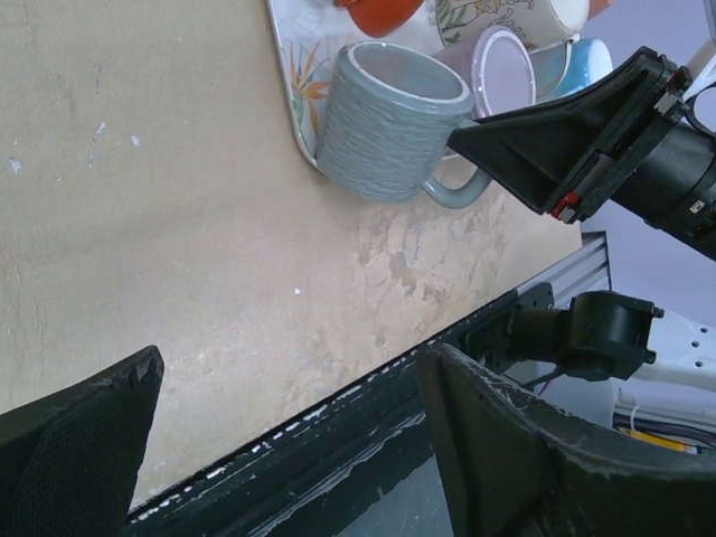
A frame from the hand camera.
Operator: From the camera's view, if the gripper moved a little rightward, would the space between it and the handle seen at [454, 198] get larger or smaller?
Robot: Smaller.
Operator: From the camera's view, which way should the gripper move to reach the mug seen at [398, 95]: left or right?
Robot: Right.
Operator: Working up from the photo's lower edge, would the mug be met later than the handle?
Robot: Yes.
Operator: If the gripper and the mug were listed in the camera's left-to-right order, would the mug come last?
Robot: Yes.
